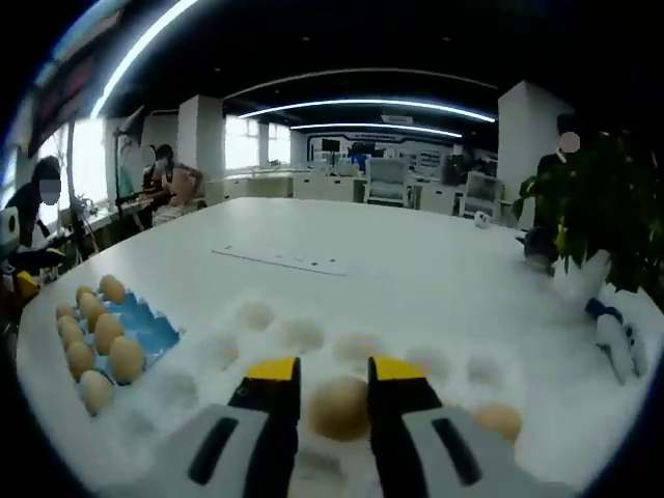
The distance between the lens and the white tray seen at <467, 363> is 5.5 inches.
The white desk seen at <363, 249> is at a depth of 16.9 inches.
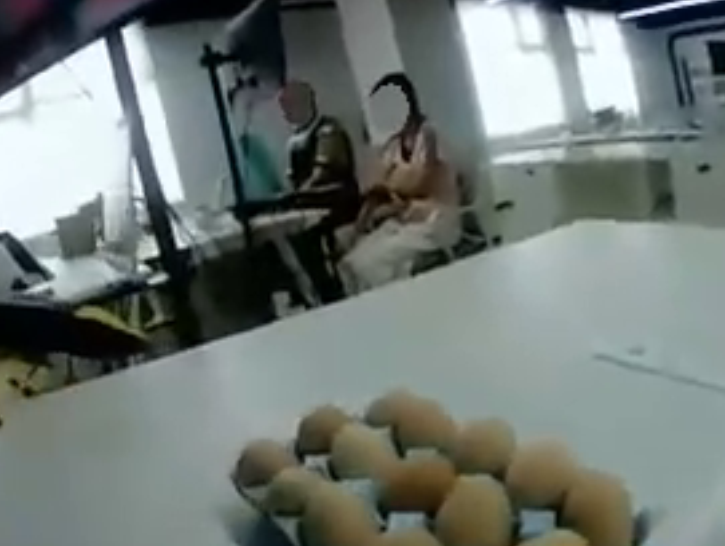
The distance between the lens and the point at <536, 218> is 130.5 inches.
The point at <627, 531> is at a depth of 9.1 inches.
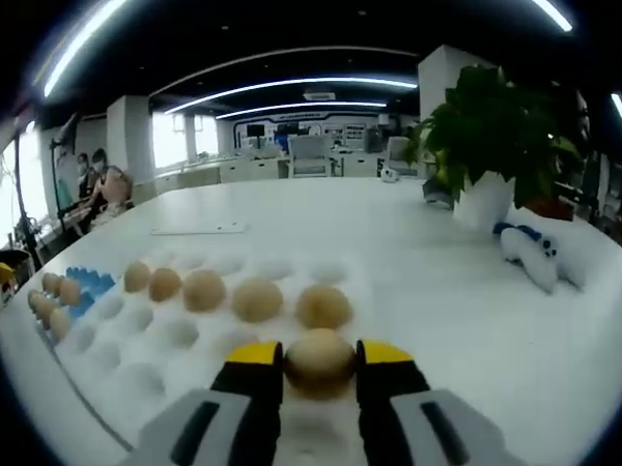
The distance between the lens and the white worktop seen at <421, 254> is 11.1 inches.
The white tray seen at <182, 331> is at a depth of 5.3 inches.
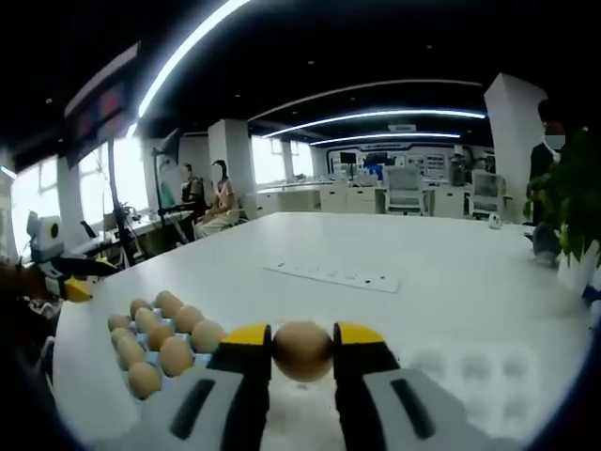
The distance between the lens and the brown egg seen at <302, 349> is 3.8 inches.
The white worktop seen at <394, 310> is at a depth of 9.9 inches.
